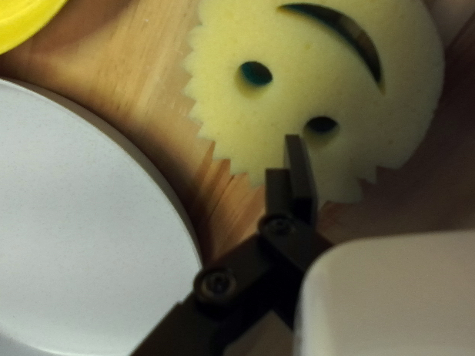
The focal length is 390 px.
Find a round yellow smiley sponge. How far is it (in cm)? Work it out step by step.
Location: (284, 81)
Endpoints: (190, 80), (442, 80)
Size in pixels = 442 - 190 = 252 px
True size ≈ 9.5 cm
Distance = focal length × true size / size in pixels = 390 × 9.5 / 252 = 14.7 cm
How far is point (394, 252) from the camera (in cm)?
7.5
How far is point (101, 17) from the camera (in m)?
0.189
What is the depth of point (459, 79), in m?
0.175
